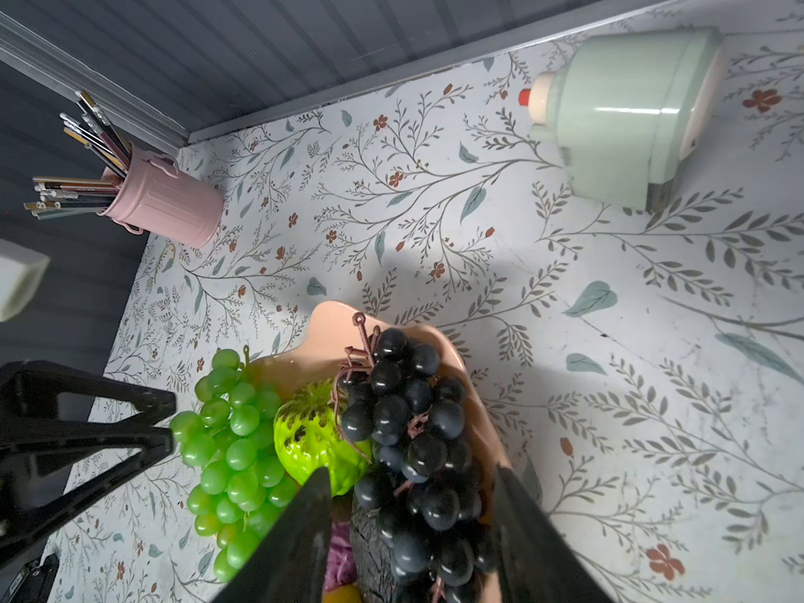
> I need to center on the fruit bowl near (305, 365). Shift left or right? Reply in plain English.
Pretty sure it's left.
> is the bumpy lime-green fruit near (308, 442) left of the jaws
yes
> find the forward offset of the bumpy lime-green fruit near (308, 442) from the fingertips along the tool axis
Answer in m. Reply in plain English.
0.084 meters in the pointing direction.
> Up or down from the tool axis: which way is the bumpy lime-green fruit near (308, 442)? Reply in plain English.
Shift down.
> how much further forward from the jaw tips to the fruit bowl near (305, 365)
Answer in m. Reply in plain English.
I'd say 0.152 meters.
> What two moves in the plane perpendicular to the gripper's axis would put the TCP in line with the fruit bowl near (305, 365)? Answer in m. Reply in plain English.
Shift 0.088 meters left and 0.077 meters down.
